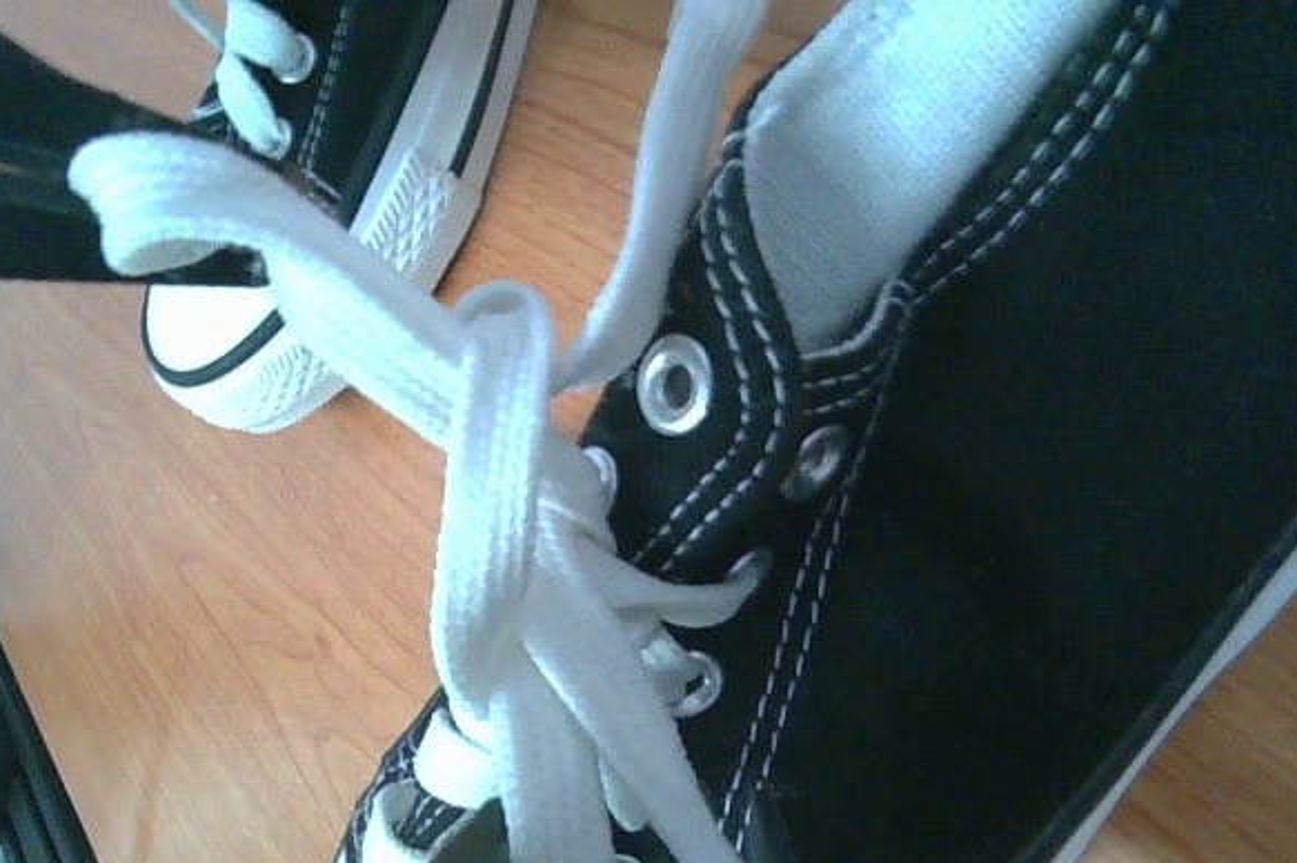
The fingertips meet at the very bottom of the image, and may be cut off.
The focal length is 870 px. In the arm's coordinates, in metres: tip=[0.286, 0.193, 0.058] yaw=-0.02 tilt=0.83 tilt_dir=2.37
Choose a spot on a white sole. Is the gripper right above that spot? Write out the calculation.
White sole: at (419, 210)
Spot straight below the gripper: (849, 775)
Gap right in the image ≈ -0.086 m
Gap up in the image ≈ 0.107 m
Image right, in the arm's axes = (cos(yaw), sin(yaw)) = (cos(-0.02), sin(-0.02)) = (1.000, -0.020)
Image up, in the arm's axes = (-sin(yaw), cos(yaw)) = (0.020, 1.000)
Move = gap right * image right + gap up * image up = -0.086 * (1.000, -0.020) + 0.107 * (0.020, 1.000) = (-0.084, 0.109) m
Target = tip + move = (0.286, 0.193) + (-0.084, 0.109) = (0.202, 0.302) m
Length of the move = sqrt((-0.084)^2 + 0.109^2) = 0.138 m
Lined up (within 0.02 m)? 0.138 >= 0.02, so no
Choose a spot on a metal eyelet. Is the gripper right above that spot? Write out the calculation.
Metal eyelet: at (675, 372)
Spot straight below the gripper: (849, 775)
Gap right in the image ≈ 0.009 m, ignoring height (the point only appears left of the landing spot because of the viewpoint)
Gap up in the image ≈ 0.049 m
Image right, in the arm's axes = (cos(yaw), sin(yaw)) = (cos(-0.02), sin(-0.02)) = (1.000, -0.020)
Image up, in the arm's axes = (-sin(yaw), cos(yaw)) = (0.020, 1.000)
Move = gap right * image right + gap up * image up = 0.009 * (1.000, -0.020) + 0.049 * (0.020, 1.000) = (0.010, 0.049) m
Target = tip + move = (0.286, 0.193) + (0.010, 0.049) = (0.296, 0.242) m
Length of the move = sqrt(0.010^2 + 0.049^2) = 0.050 m
Lined up (within 0.02 m)? 0.050 >= 0.02, so no
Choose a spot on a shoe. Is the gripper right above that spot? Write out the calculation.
Shoe: at (379, 101)
Spot straight below the gripper: (849, 775)
Gap right in the image ≈ -0.082 m
Gap up in the image ≈ 0.124 m
Image right, in the arm's axes = (cos(yaw), sin(yaw)) = (cos(-0.02), sin(-0.02)) = (1.000, -0.020)
Image up, in the arm's axes = (-sin(yaw), cos(yaw)) = (0.020, 1.000)
Move = gap right * image right + gap up * image up = -0.082 * (1.000, -0.020) + 0.124 * (0.020, 1.000) = (-0.080, 0.126) m
Target = tip + move = (0.286, 0.193) + (-0.080, 0.126) = (0.206, 0.319) m
Length of the move = sqrt((-0.080)^2 + 0.126^2) = 0.149 m
Lined up (within 0.02 m)? 0.149 >= 0.02, so no
